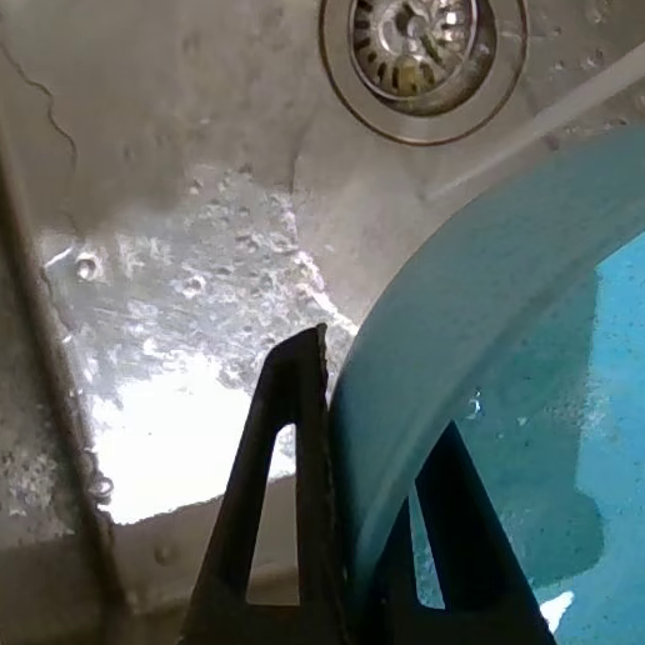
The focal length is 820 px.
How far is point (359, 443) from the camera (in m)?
0.10
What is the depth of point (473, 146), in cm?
44.9
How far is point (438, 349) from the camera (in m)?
0.09
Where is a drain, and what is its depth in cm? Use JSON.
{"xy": [423, 13], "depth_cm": 43.6}
